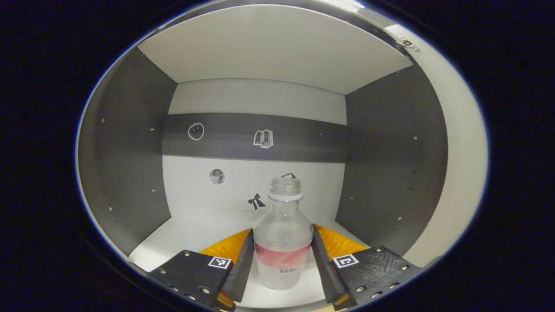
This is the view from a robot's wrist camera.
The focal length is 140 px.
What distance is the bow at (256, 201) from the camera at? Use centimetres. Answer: 32.3
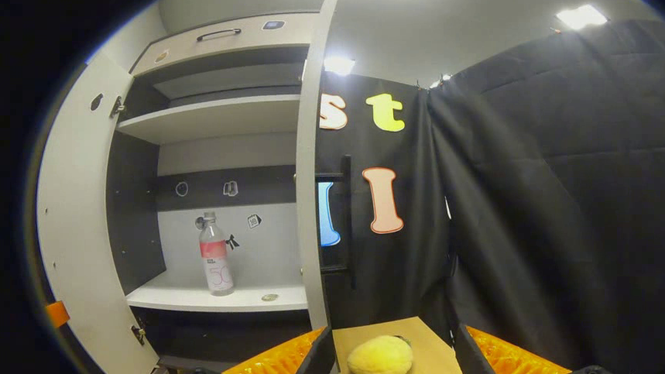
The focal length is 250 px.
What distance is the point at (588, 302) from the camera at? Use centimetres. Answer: 34.4
